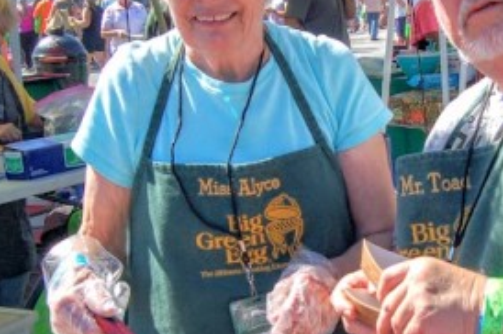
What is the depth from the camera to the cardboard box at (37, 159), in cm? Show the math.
Edges: (4, 172), (78, 157)
Actual span across the line of sight ≈ 36.0 cm
Span in pixels = √((78 - 4)² + (172 - 157)²) = 76 px
Focal length ≈ 950 px
Distance from the camera = focal length × actual span / span in pixels = 950 × 36.0 / 76 = 450.0 cm
